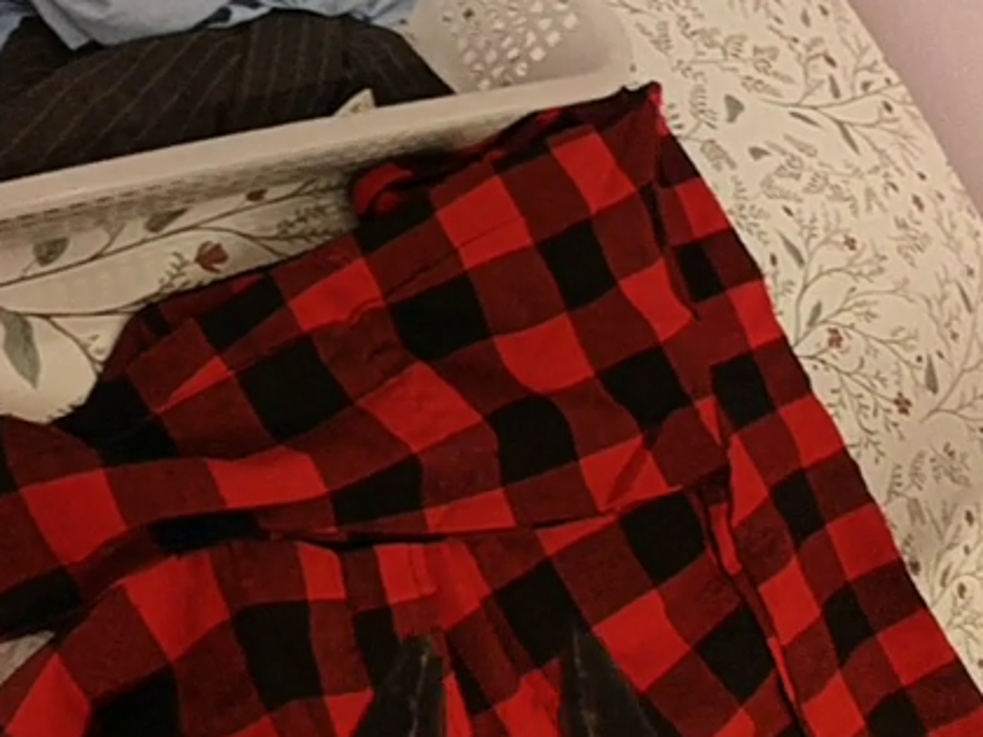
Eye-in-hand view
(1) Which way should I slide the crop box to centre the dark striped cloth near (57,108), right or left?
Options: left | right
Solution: left
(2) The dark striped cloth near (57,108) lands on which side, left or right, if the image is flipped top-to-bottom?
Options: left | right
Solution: left
